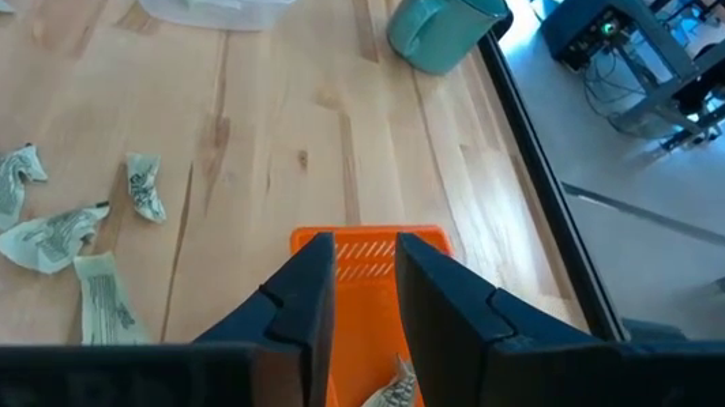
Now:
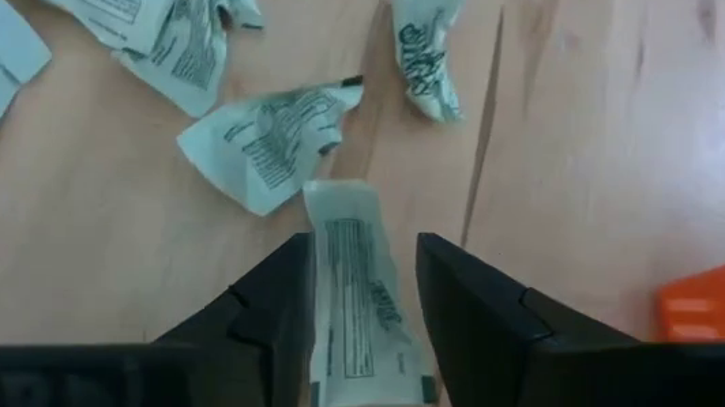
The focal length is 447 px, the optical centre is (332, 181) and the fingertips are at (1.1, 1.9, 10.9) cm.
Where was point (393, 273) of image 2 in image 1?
[129, 300]
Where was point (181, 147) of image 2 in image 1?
out of view
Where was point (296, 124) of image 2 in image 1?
[68, 228]
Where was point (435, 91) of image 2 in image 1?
[148, 206]
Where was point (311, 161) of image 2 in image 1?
[77, 245]
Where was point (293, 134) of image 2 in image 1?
[66, 233]
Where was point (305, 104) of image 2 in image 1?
[73, 217]
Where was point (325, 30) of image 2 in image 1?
[86, 180]
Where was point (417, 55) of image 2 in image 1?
[139, 188]
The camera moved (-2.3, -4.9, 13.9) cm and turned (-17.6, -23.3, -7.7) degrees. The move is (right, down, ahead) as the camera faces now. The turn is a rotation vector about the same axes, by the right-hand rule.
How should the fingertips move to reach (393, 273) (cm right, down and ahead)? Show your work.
Match in image 1: (129, 300)
Lens distortion: small
Without the rotation = (129, 300) rotated by (17.6, 23.3, 7.7) degrees = (323, 141)
Disparity in y = 141 - 273 = -132 px
Pixels from centre = 141 - 181 = -40 px
Depth = (focal length · move down - pixels from centre · move ahead) / disparity = (447 · (-4.9) - (-40) · 13.9) / (-132) = (-2190.3 - (-556)) / (-132) = -1634.3 / (-132) = 12.4 cm
Right of the camera = (x - centre x) · depth / focal length = (393 - 332) · 12.4 / 447 = 1.7 cm
Down from the camera = (y - centre y) · depth / focal length = (273 - 181) · 12.4 / 447 = 2.6 cm
Offset = (right, down, depth) - fingertips = (1.7, 2.6, 12.4) - (1.1, 1.9, 10.9) = (0.6, 0.7, 1.5) cm
Between the fingers? maybe
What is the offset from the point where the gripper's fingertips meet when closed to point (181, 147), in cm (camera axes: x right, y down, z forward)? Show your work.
Match in image 1: out of view, so can't triangulate
Depth ≈ 11.8 cm
Right of the camera = (x - centre x) · depth / focal length = (181 - 332) · 11.8 / 447 = -4.0 cm
Down from the camera = (y - centre y) · depth / focal length = (147 - 181) · 11.8 / 447 = -0.9 cm
Offset = (right, down, depth) - fingertips = (-4.0, -0.9, 11.8) - (1.1, 1.9, 10.9) = (-5.1, -2.8, 0.9) cm
Between the fingers? no
